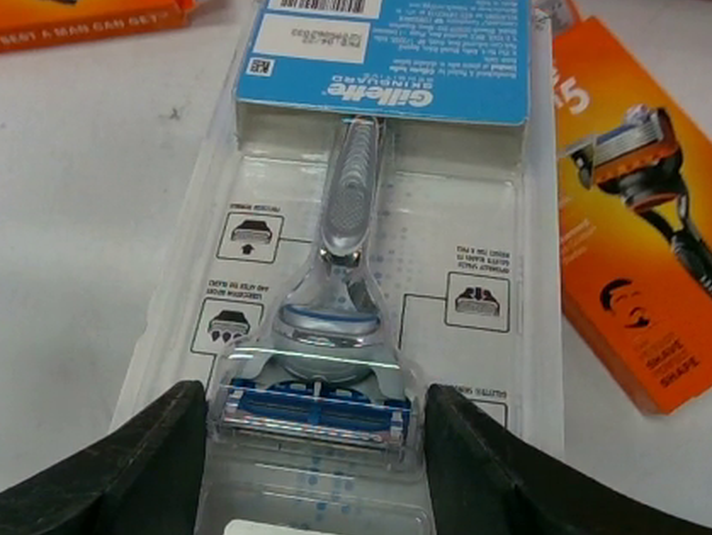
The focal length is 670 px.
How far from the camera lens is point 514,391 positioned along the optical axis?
0.515 feet

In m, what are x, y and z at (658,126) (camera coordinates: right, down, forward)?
(0.145, -0.067, 0.332)

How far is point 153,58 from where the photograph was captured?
1.287 feet

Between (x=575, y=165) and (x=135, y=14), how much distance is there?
0.829ft

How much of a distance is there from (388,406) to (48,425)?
11.06 inches

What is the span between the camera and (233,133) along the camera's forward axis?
193 millimetres

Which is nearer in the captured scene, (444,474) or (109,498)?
(109,498)

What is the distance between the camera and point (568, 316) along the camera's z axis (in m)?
0.335

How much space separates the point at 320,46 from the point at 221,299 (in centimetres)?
7.8

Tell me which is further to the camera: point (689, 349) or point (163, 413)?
point (689, 349)

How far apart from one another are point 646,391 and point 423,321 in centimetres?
18.7

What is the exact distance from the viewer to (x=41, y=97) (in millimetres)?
394

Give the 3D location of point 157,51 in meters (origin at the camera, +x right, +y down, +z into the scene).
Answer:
(-0.117, -0.127, 0.393)

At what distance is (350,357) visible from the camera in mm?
150

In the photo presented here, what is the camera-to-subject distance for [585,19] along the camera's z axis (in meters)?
0.346

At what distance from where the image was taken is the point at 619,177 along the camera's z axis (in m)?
0.329

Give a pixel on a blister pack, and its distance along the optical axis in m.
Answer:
(372, 189), 0.172 m

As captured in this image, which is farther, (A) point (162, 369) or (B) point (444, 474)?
(A) point (162, 369)
